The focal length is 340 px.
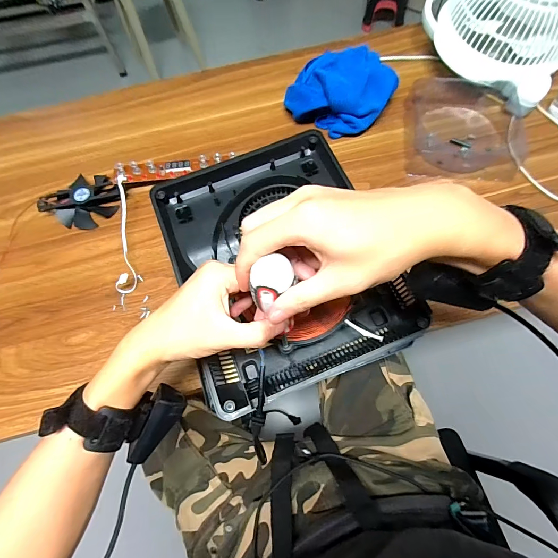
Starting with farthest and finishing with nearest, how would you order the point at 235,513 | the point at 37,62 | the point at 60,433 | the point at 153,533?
the point at 37,62, the point at 153,533, the point at 235,513, the point at 60,433

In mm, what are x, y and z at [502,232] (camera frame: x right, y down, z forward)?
(141, -29, 212)

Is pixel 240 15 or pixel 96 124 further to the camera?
pixel 240 15

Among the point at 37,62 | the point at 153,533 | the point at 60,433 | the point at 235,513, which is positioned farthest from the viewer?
the point at 37,62

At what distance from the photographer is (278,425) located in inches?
41.54

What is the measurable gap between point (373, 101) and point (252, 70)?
26.4 centimetres

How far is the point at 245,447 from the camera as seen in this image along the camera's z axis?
1.901 ft

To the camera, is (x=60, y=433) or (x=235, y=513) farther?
(x=235, y=513)

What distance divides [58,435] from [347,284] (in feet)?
0.823

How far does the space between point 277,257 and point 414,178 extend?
41.1cm

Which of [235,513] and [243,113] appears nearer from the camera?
[235,513]

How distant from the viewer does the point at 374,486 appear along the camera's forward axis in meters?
0.491

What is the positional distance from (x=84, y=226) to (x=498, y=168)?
2.211 ft

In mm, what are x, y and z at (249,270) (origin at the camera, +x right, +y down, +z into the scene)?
(-21, -6, 236)

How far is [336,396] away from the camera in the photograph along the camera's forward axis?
60.5cm

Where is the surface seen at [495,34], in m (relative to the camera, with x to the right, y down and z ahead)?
(0.352, -0.397, 0.545)

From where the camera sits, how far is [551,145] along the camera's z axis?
55.5 cm

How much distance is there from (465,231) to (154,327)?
245 mm

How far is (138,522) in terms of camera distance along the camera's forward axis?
0.602 m

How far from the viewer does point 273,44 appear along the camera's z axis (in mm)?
2091

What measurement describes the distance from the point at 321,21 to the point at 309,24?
0.074 metres

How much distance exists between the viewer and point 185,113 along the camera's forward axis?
62.2cm

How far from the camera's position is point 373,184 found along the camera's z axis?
549mm
